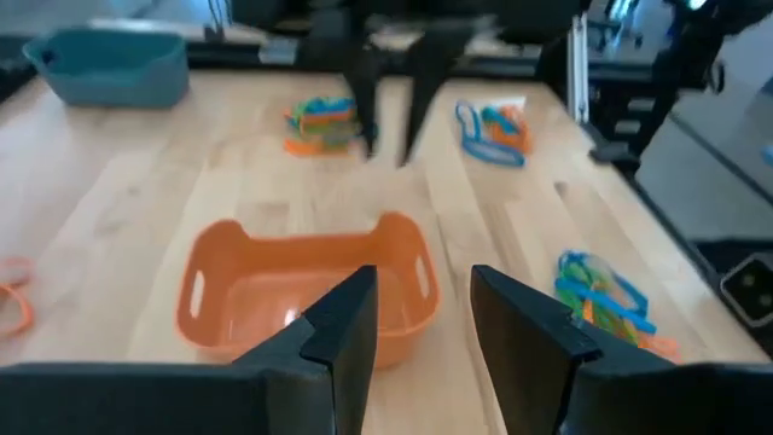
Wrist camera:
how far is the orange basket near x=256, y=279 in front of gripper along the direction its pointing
6.6 in
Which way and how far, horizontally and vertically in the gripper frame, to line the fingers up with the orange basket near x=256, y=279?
left 4.4 in, down 3.5 in
